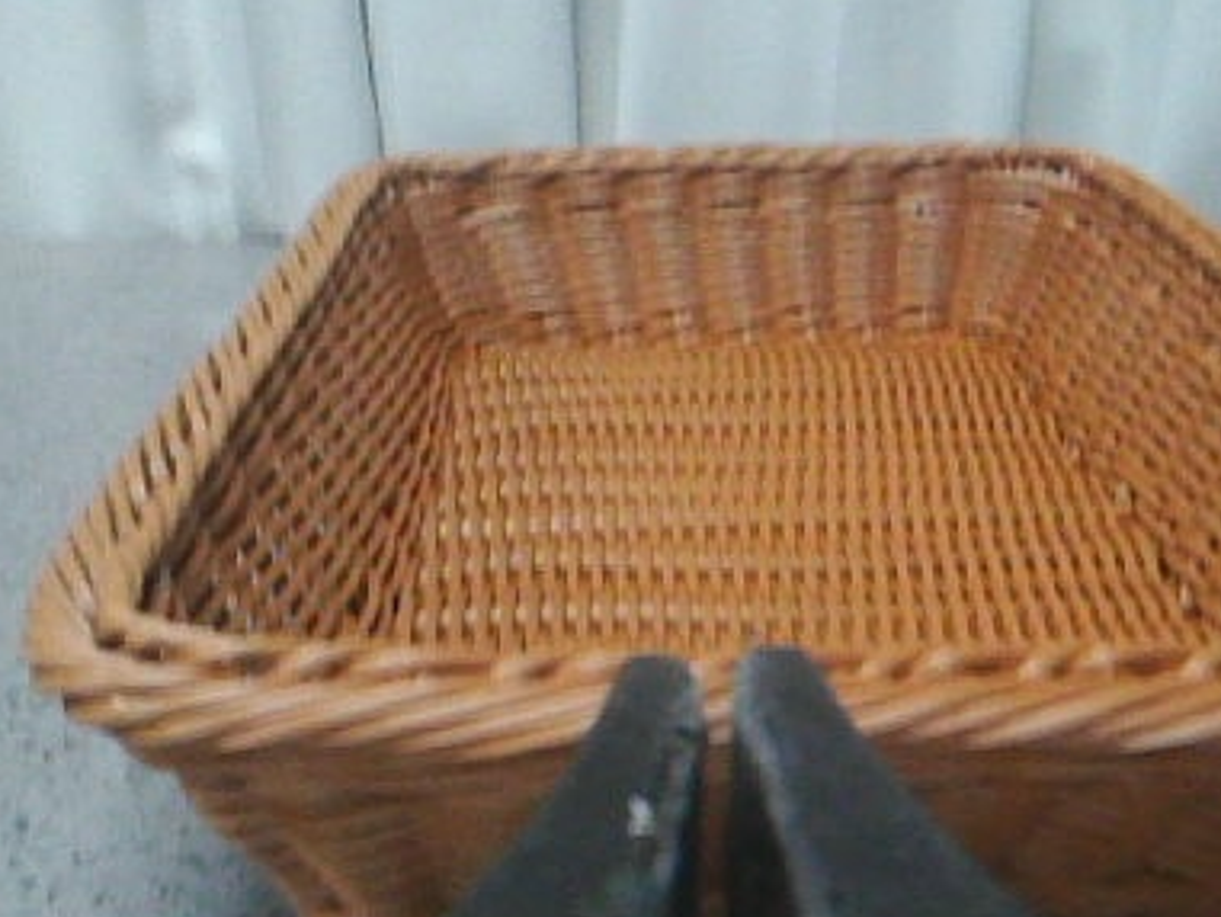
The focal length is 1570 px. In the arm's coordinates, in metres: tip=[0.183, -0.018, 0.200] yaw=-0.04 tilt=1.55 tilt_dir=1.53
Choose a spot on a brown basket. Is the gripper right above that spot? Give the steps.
Brown basket: at (1209, 614)
Going straight down, the gripper lands: below the picture
Gap right in the picture ~ 0.112 m
Gap up in the picture ~ 0.195 m
Picture right, in the arm's axes = (cos(yaw), sin(yaw)) = (cos(-0.04), sin(-0.04)) = (0.999, -0.040)
Picture up, in the arm's axes = (-sin(yaw), cos(yaw)) = (0.040, 0.999)
Move = gap right * picture right + gap up * picture up = 0.112 * (0.999, -0.040) + 0.195 * (0.040, 0.999) = (0.120, 0.190) m
Goal = tip + move = (0.183, -0.018) + (0.120, 0.190) = (0.303, 0.172) m
Length of the move = sqrt(0.120**2 + 0.190**2) = 0.225 m
Lined up (within 0.02 m)? 0.225 >= 0.02, so no
